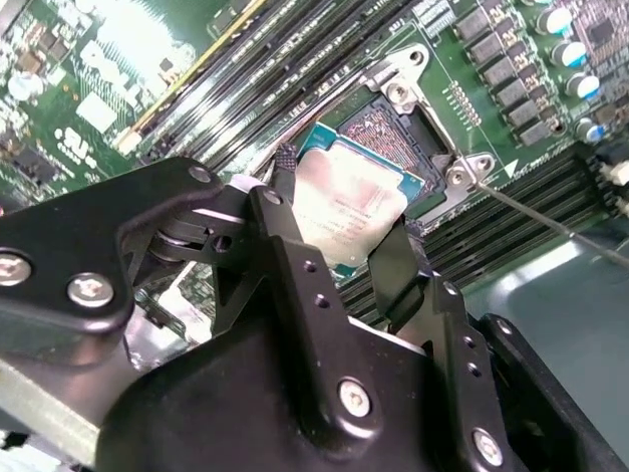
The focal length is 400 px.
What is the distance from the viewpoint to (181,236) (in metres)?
0.100

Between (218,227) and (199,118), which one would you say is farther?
(199,118)

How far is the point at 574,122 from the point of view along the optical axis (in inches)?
6.52

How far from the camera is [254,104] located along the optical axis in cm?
16.1

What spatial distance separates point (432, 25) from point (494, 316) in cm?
10.7

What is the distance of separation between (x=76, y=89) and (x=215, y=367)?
0.499 ft

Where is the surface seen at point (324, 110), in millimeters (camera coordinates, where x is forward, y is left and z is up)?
(163, -4, 51)

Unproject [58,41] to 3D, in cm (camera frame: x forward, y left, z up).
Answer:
(15.1, 9.9, 7.5)

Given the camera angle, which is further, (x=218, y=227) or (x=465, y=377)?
(x=218, y=227)

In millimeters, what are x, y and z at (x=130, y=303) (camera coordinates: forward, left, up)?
(63, 29, -11)

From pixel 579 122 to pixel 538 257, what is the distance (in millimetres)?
68

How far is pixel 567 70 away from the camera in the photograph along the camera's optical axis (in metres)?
0.155

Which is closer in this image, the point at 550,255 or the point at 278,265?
the point at 278,265

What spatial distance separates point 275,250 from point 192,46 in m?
0.108

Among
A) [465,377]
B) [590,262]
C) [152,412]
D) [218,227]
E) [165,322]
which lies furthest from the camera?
[165,322]

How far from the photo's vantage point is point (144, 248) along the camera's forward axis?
88 mm

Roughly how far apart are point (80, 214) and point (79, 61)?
11.7cm

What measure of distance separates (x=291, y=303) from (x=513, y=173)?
0.145m

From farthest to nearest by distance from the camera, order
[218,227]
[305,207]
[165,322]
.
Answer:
[165,322], [305,207], [218,227]

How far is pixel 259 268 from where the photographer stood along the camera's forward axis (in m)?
0.091

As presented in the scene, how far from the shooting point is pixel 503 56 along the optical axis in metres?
0.148

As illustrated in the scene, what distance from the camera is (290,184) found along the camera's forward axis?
12.6cm

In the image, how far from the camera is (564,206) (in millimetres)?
183
